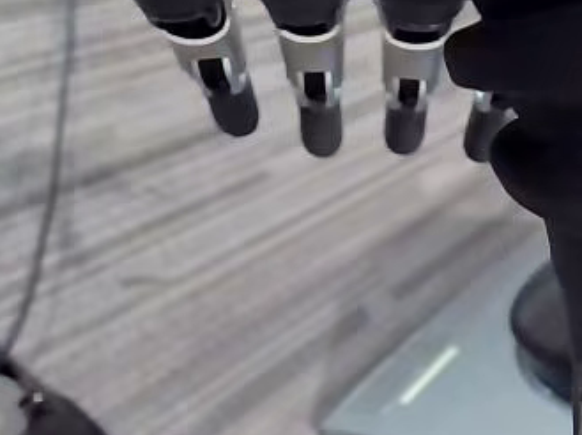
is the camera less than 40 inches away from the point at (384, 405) Yes
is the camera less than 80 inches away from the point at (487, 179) Yes
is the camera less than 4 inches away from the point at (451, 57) Yes
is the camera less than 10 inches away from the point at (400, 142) Yes
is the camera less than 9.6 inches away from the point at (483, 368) No
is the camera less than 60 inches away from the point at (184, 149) Yes
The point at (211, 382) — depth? Roughly 24.0 inches
